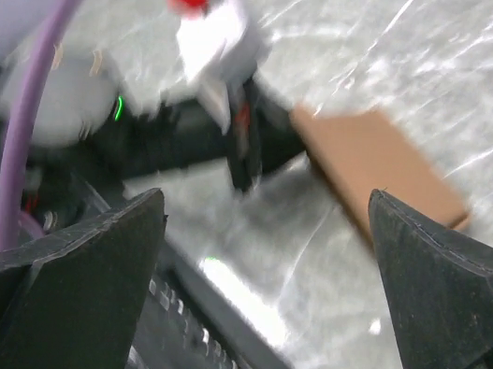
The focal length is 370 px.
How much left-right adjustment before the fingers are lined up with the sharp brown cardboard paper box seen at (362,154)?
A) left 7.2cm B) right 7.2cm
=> B) right 7.2cm
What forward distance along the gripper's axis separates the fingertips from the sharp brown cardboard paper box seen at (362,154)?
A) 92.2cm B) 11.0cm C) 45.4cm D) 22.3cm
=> B) 11.0cm
